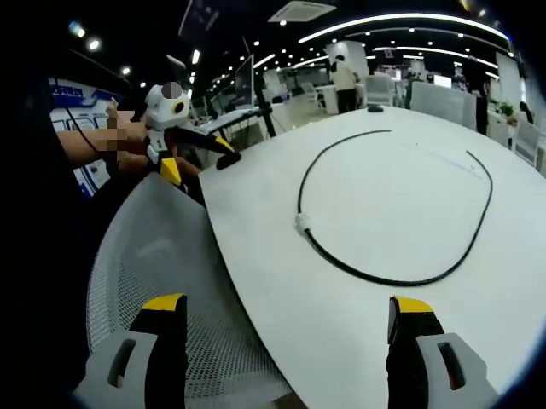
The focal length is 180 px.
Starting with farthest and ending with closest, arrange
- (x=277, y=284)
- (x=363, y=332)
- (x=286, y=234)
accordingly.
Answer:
(x=286, y=234) → (x=277, y=284) → (x=363, y=332)

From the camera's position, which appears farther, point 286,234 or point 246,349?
point 286,234

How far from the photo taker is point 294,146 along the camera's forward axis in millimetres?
589

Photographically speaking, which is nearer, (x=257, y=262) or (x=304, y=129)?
(x=257, y=262)

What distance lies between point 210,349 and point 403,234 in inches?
11.50

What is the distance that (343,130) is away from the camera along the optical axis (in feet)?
2.01

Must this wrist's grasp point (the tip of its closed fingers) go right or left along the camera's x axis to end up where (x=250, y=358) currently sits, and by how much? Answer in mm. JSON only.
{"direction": "left", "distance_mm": 40}

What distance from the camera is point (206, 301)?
0.721 ft

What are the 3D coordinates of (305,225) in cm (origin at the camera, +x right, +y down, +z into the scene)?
(3.7, 2.1, 26.9)

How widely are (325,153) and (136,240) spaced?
1.596 ft

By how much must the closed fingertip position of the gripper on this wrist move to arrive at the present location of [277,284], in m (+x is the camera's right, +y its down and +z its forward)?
(-0.008, 0.033, 0.096)

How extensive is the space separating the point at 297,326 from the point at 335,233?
14.5cm

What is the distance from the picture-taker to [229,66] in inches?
150.61

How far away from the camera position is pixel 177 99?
0.23 meters

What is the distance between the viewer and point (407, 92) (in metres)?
1.64

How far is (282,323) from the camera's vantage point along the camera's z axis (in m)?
0.18

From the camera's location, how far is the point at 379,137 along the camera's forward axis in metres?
0.50

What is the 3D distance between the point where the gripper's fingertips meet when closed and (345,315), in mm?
93

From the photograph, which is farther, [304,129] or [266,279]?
[304,129]

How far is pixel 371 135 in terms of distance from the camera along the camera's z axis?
0.53 meters

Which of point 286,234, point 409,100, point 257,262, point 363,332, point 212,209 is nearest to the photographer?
point 363,332

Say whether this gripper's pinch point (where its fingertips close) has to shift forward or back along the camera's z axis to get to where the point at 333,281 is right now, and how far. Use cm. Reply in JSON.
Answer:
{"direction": "forward", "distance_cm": 7.7}

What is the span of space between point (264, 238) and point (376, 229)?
0.582 feet

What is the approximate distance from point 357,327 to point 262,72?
240.78 inches

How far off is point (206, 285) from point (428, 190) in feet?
1.42

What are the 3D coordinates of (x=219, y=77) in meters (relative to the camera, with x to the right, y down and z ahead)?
(-1.786, -3.923, 3.954)

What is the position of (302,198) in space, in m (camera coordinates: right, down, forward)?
(0.042, -0.026, 0.350)
